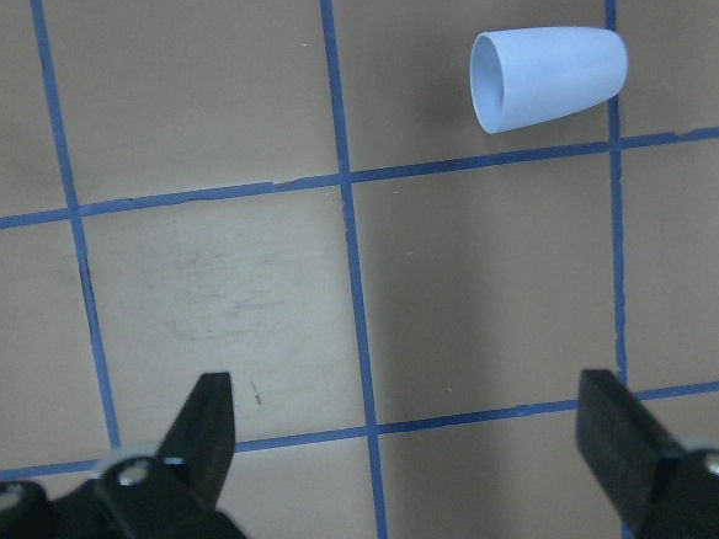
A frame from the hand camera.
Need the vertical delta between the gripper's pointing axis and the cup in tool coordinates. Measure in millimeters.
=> Up 103 mm
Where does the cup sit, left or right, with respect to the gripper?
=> Right
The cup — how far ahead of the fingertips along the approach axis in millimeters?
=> ~300 mm
